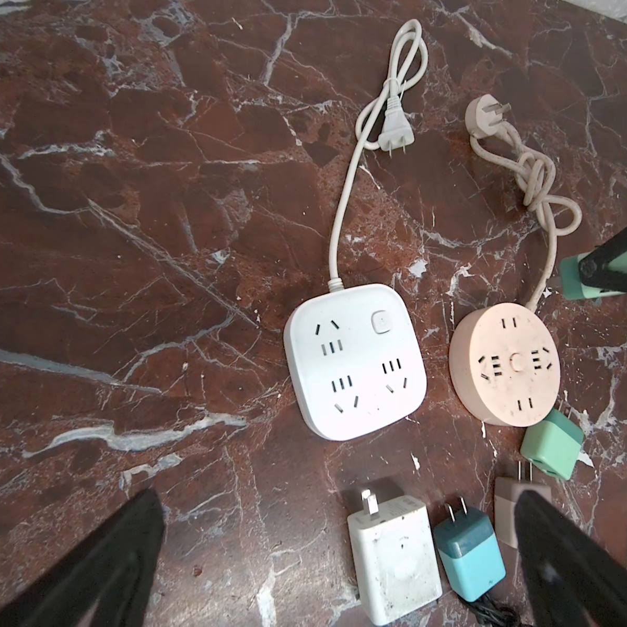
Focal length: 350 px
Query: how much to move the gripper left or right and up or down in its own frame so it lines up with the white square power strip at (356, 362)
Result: 1.2 centimeters to the right / 5.8 centimeters down.
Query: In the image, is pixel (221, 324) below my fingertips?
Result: No.
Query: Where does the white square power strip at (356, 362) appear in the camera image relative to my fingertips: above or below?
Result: Above.
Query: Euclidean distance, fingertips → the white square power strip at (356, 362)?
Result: 16.4 centimeters.
